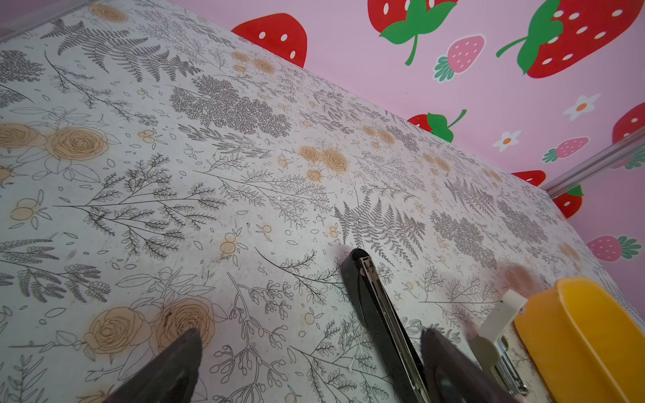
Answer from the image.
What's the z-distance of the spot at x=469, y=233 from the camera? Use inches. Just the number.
15
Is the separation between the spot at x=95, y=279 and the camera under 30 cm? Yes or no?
Yes.
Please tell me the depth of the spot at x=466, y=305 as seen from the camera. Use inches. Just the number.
11
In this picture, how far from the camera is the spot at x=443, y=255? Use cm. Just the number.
32
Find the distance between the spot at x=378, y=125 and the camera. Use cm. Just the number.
47
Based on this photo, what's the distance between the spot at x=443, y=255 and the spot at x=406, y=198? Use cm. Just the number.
10
